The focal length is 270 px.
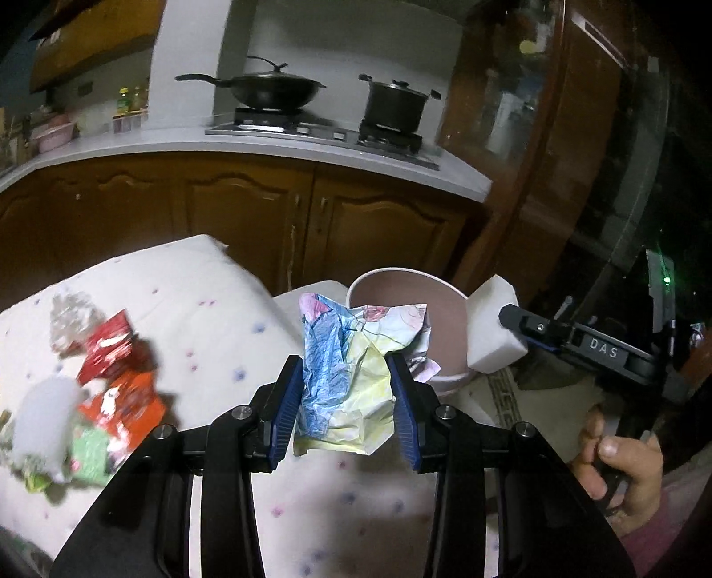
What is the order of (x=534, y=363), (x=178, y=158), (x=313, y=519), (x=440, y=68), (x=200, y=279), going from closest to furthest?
(x=313, y=519), (x=200, y=279), (x=178, y=158), (x=440, y=68), (x=534, y=363)

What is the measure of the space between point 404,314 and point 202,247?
374mm

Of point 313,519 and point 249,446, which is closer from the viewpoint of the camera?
point 249,446

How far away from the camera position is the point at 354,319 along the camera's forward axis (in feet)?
0.437

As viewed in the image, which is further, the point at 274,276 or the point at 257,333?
the point at 274,276

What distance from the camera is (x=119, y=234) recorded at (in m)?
0.765

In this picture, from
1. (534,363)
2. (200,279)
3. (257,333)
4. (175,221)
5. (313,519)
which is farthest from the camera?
(534,363)

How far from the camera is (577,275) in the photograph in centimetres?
80.8

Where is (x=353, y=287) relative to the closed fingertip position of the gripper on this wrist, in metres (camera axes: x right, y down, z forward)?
(0.013, -0.041, 0.221)

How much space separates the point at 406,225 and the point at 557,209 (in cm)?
45.1

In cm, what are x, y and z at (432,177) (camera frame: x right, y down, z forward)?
(23.2, -29.8, 64.0)

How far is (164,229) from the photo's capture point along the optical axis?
2.522 ft

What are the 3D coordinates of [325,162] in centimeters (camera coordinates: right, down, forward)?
(-4.6, -33.7, 65.5)

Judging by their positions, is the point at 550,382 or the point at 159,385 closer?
the point at 159,385

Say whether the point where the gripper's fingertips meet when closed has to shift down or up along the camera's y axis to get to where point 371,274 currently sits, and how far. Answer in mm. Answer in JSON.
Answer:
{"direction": "up", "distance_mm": 60}

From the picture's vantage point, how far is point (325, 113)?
39.79 inches

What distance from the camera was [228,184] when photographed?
684mm

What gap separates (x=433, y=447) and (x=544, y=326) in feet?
0.495

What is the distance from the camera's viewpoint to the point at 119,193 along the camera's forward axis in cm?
66.5

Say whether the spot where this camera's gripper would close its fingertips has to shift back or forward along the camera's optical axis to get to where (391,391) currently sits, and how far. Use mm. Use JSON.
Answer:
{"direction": "back", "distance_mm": 25}

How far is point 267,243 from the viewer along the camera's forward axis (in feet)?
2.633

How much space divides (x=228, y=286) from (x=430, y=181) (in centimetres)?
56.5

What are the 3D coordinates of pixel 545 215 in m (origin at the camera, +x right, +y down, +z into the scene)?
(0.543, -0.207, 0.568)

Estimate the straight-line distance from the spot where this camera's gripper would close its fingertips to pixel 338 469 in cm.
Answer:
13.1

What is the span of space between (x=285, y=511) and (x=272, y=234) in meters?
0.730

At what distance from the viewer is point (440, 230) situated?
765 mm

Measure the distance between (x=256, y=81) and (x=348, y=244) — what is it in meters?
0.620
